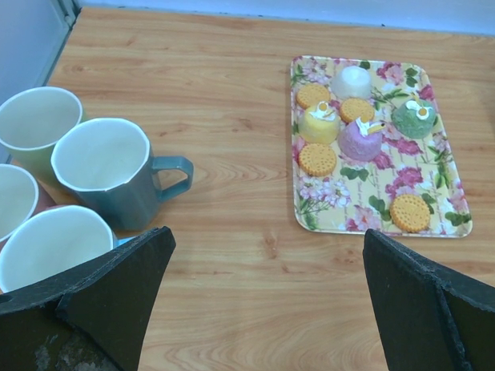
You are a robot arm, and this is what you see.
Operator: Width of the white cake located at 351,82 greater than 130 mm?
Robot: No
Operator: how wide is the purple cake located at 360,138, more than 20 mm?
Robot: Yes
Operator: How far should the jaws open to grab the yellow cake located at 320,120? In millimetres, please. No need to be exact.
Robot: 51 mm
Operator: need distance the floral tray located at 341,200 to the purple cake located at 360,138
In millimetres, please. No need to be exact.
Robot: 84 mm
